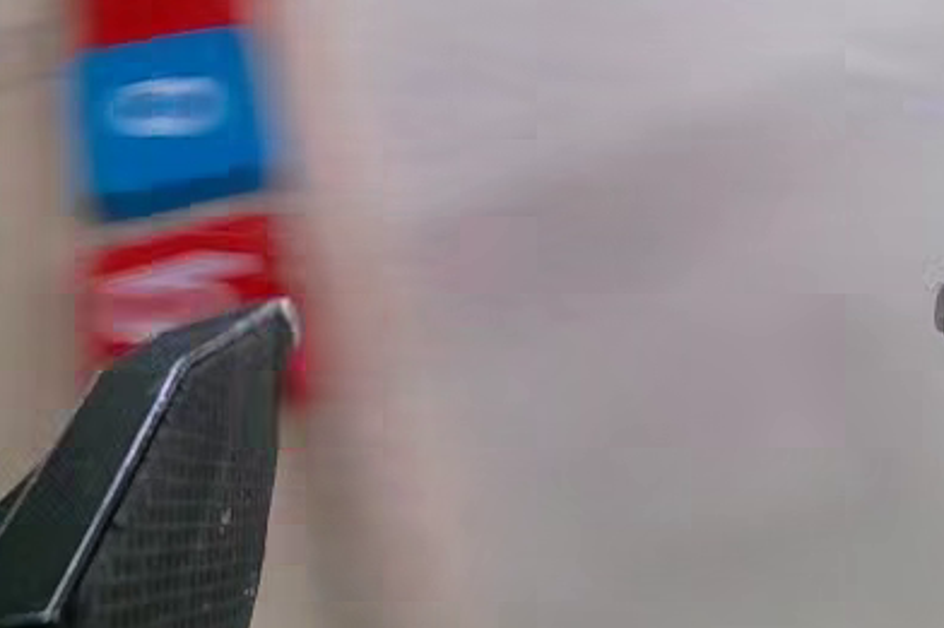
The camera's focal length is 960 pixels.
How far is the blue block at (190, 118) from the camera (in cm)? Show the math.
True span: about 3.1 cm
Endpoints: (78, 139), (258, 107)
Span in pixels = sqrt((258 - 78)^2 + (139 - 107)^2) = 183 px
Depth = focal length * true span / span in pixels = 960 * 3.1 / 183 = 16.3 cm
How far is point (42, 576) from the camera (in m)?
0.058
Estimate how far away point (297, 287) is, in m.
0.157
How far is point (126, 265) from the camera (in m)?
0.152
